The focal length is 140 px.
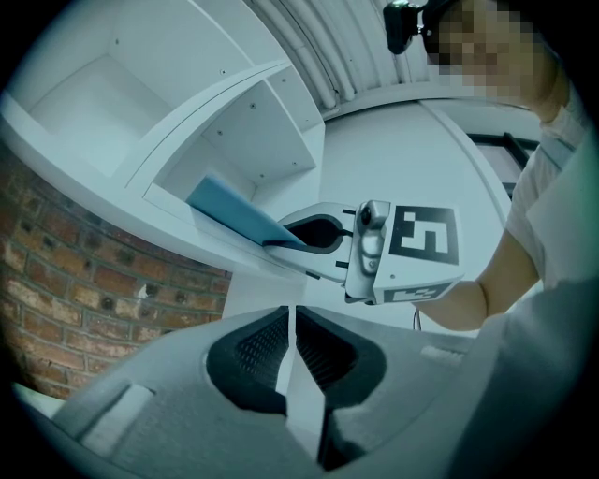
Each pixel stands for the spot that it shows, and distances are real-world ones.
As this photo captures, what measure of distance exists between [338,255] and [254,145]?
37.6cm

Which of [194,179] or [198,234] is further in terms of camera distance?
[194,179]

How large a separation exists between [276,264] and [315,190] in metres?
0.241

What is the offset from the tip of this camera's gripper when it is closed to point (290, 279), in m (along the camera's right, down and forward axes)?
(-0.021, 0.020, 0.130)

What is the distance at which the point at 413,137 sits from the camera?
0.641 metres

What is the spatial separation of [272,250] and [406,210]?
5.56 inches

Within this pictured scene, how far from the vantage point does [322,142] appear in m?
0.476

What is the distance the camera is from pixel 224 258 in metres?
0.151

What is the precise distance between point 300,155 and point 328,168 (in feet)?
1.932

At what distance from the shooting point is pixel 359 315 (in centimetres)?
46.7

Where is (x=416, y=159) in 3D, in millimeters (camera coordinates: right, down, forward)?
(653, -429, 581)

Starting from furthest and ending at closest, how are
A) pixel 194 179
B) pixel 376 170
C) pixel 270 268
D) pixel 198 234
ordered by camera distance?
1. pixel 376 170
2. pixel 194 179
3. pixel 270 268
4. pixel 198 234

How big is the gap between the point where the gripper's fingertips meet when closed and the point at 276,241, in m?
0.080

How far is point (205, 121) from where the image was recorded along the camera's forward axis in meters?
0.114

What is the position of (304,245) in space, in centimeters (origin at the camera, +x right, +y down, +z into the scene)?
(0.7, 0.9, 15.4)

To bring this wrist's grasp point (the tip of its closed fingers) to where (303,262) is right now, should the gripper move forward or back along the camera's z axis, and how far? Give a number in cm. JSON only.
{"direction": "forward", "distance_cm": 3.5}

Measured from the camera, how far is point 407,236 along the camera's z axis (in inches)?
3.80

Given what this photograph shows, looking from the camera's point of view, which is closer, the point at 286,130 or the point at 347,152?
the point at 286,130

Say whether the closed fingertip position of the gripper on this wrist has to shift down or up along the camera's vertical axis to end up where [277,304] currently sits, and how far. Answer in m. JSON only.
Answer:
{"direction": "down", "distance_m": 0.094}

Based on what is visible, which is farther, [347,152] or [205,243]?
[347,152]

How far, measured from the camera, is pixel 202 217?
119mm

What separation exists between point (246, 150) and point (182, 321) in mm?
527

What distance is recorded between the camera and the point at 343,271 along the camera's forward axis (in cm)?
13.2

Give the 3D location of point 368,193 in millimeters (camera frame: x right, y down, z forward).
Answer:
(357, -225, 657)

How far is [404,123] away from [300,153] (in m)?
1.056

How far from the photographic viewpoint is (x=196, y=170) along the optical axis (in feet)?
1.015

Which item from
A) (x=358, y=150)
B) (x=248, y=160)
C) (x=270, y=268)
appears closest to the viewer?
(x=270, y=268)
